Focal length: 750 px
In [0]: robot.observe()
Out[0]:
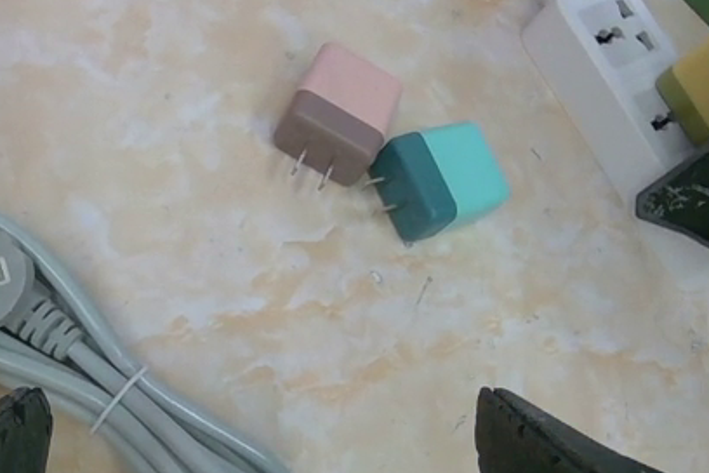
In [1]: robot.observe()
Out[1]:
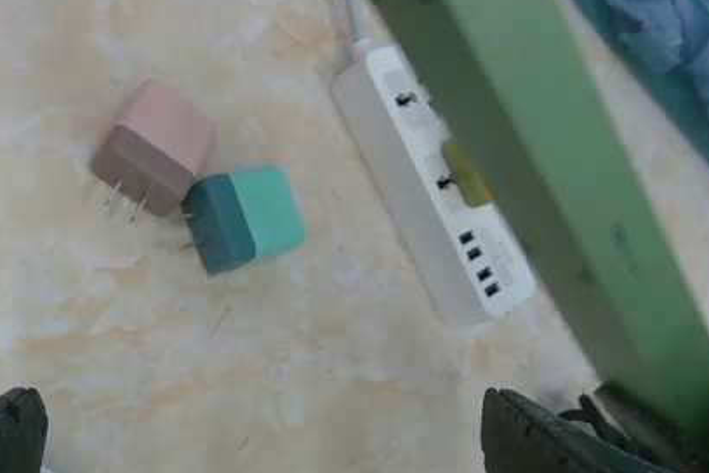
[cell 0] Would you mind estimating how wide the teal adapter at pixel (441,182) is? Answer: approx. 5.2 centimeters
